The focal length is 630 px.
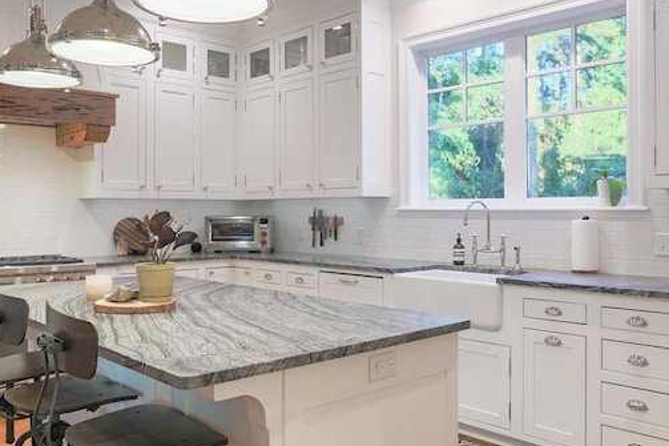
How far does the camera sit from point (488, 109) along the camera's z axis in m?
4.31

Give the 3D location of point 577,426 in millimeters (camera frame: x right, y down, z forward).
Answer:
(1173, 980, 3086)

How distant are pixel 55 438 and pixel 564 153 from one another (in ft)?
10.4

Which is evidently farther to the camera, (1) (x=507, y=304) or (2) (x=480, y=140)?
(2) (x=480, y=140)

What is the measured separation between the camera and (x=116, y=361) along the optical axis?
65.2 inches

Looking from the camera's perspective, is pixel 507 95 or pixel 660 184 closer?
pixel 660 184

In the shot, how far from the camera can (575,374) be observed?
3.08 meters

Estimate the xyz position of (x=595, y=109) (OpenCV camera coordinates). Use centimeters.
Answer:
(154, -67, 374)

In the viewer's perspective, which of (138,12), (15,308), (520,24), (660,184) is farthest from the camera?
(138,12)

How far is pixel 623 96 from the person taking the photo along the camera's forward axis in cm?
363

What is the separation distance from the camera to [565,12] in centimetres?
377

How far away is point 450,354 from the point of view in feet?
6.91

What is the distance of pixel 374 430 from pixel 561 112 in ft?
8.97

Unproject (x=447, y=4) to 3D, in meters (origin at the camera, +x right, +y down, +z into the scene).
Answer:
(0.78, -1.50, 4.32)

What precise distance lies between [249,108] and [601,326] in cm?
354

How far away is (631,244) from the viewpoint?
11.4 ft

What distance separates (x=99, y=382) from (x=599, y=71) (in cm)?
318

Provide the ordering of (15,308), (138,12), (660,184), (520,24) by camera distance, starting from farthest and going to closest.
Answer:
(138,12) → (520,24) → (660,184) → (15,308)

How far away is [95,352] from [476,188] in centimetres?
327

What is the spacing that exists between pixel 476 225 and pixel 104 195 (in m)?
2.75

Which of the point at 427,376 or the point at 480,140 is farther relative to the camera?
the point at 480,140

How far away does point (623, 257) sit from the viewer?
3.51 meters

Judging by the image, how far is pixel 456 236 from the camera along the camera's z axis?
14.1 feet
